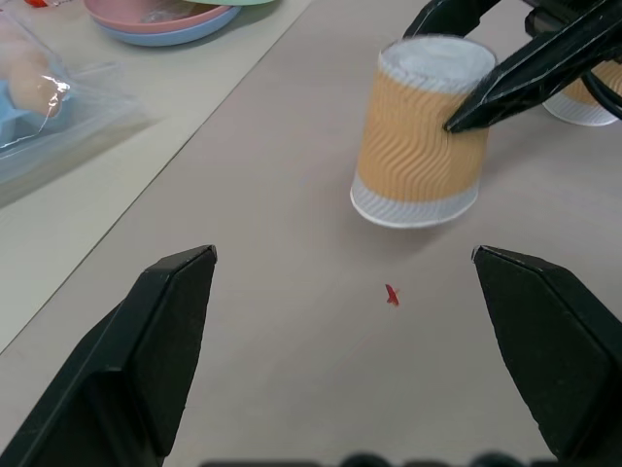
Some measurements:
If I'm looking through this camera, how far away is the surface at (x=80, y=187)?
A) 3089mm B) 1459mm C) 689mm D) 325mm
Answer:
D)
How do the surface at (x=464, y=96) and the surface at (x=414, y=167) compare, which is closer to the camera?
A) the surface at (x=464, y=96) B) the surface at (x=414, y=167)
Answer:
A)
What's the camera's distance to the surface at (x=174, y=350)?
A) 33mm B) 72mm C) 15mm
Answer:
B)
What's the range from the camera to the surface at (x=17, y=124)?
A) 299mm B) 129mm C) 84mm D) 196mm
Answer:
A)
